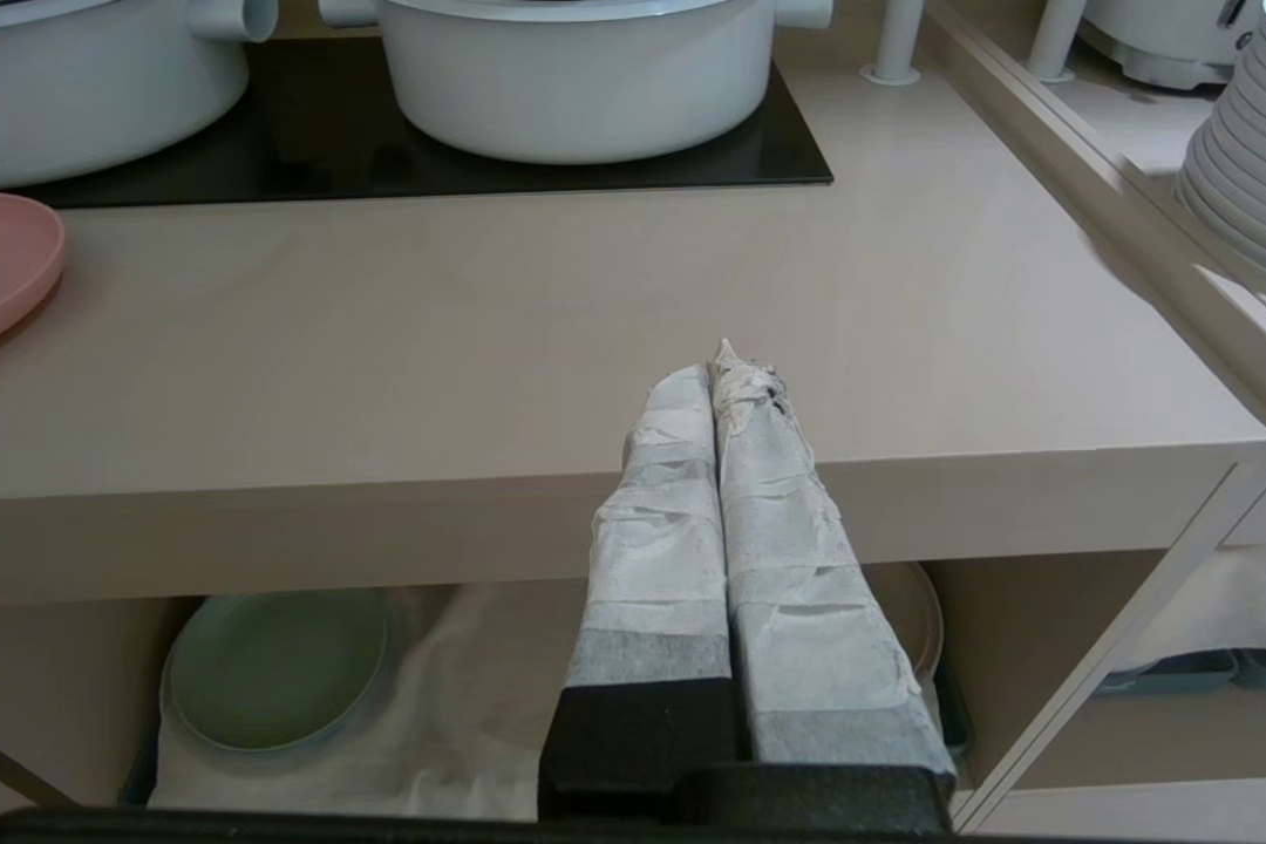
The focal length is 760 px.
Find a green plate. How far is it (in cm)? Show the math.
Pixel: (277, 668)
Opposite edges: (168, 676), (380, 667)
Apparent size = √((380 - 168)² + (676 - 667)²) = 212 px
True size ≈ 18.4 cm
Depth = focal length × true size / apparent size = 760 × 18.4 / 212 = 66.0 cm
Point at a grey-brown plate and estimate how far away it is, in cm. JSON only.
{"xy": [917, 611], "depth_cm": 70.4}
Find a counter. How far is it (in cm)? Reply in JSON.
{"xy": [482, 329], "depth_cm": 40.8}
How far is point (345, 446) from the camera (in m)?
0.348
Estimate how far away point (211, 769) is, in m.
0.636
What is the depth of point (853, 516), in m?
0.354
